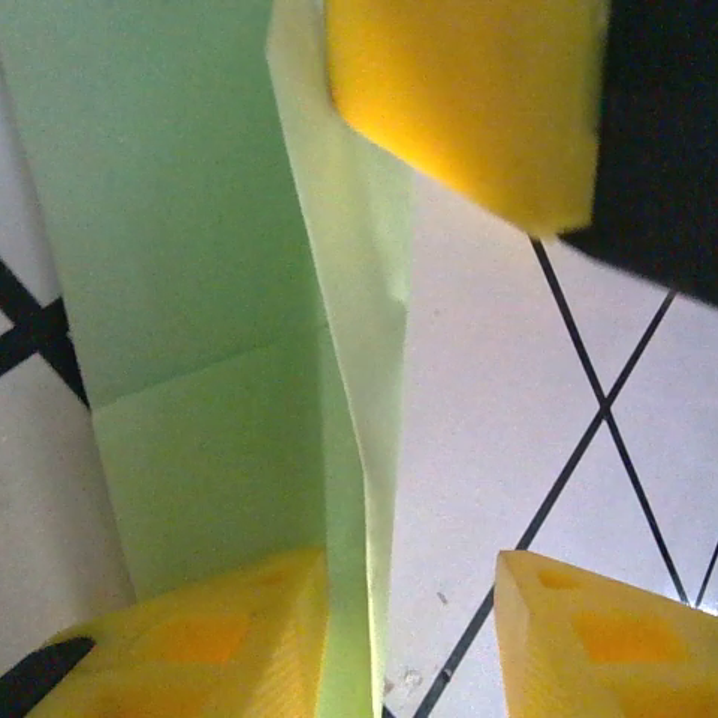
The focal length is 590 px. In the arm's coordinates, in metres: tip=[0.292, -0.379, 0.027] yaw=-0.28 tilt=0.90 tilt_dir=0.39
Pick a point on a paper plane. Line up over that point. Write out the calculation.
Paper plane: at (196, 299)
Going straight down, the gripper lands at: (354, 560)
Offset right in the image ≈ -0.029 m
Offset up in the image ≈ 0.043 m
Image right, in the arm's axes = (cos(yaw), sin(yaw)) = (cos(-0.28), sin(-0.28)) = (0.961, -0.276)
Image up, in the arm's axes = (-sin(yaw), cos(yaw)) = (0.276, 0.961)
Move = offset right × image right + offset up × image up = -0.029 × (0.961, -0.276) + 0.043 × (0.276, 0.961) = (-0.016, 0.049) m
New position = tip + move = (0.292, -0.379) + (-0.016, 0.049) = (0.276, -0.330) m
Length of the move = √((-0.016)² + 0.049²) = 0.052 m
Lined up before moving (within 0.02 m)? 0.052 ≥ 0.02, so no
